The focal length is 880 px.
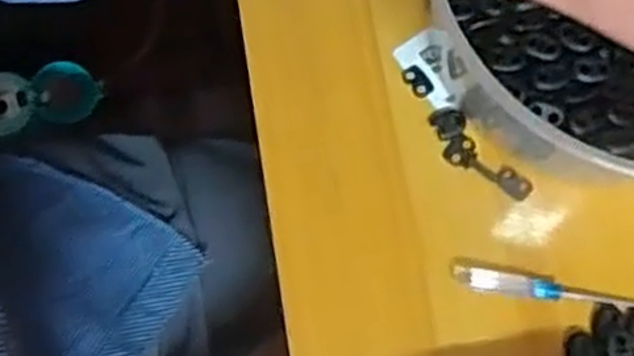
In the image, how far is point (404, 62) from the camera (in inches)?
19.88

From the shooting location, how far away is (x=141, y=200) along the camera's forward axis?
0.596 metres

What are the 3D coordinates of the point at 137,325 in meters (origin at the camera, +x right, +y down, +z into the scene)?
(-0.115, 0.094, 0.555)

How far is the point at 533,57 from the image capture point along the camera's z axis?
0.491m

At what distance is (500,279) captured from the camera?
473 millimetres

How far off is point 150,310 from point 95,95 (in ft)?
0.967

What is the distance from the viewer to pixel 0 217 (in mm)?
555

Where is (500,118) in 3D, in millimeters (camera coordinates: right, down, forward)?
(97, -32, 490)

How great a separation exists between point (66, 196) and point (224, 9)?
264 millimetres

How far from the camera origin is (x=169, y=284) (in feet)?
1.888

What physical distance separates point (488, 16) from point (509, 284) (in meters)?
0.146

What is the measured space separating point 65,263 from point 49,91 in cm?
27.4

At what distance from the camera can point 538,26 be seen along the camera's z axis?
49.2 centimetres

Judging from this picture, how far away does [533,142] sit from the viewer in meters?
0.486

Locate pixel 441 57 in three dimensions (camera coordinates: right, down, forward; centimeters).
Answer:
(6.8, -6.8, 50.2)

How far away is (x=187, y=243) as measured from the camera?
1.934 feet

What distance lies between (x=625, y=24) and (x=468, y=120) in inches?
9.43

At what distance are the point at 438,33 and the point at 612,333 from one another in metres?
0.182
